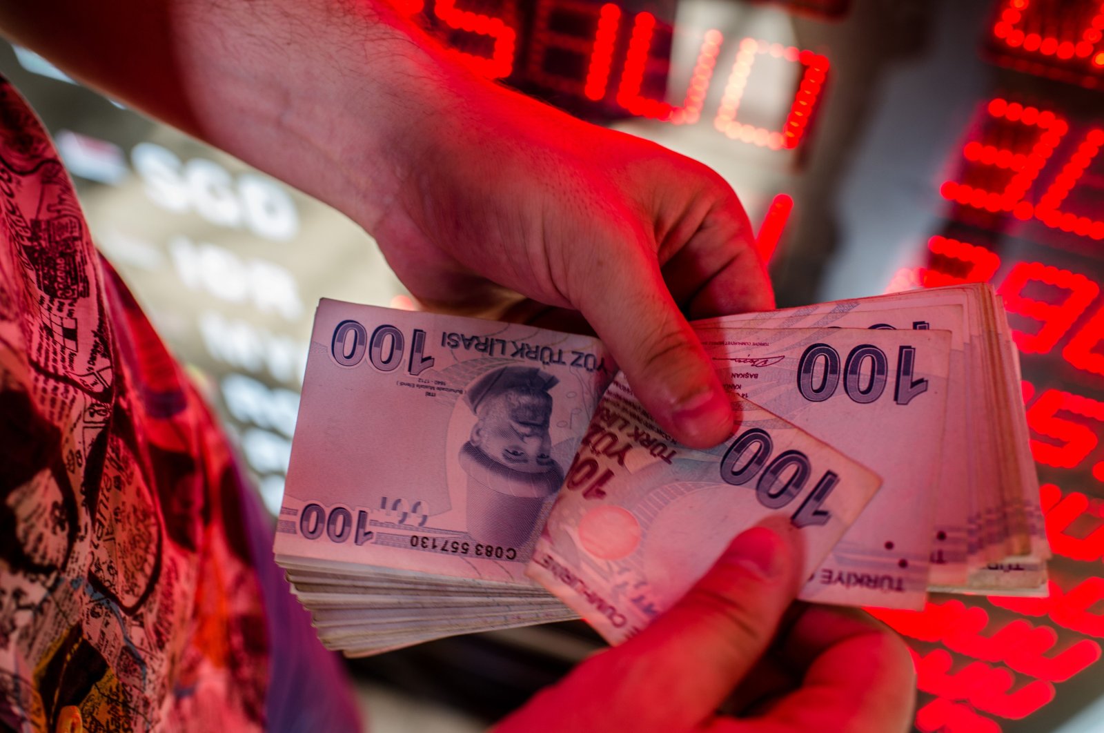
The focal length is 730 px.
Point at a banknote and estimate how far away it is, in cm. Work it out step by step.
Pixel: (684, 508)
Edge pixels: (535, 551), (872, 471)
Apparent span = sqrt((872 - 535)^2 + (551 - 471)^2) = 346 px
True span ≈ 8.7 cm
Depth = focal length * true span / apparent span = 730 * 8.7 / 346 = 18.4 cm
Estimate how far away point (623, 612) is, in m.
0.173
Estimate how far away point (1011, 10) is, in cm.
21.2
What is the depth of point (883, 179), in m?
0.247
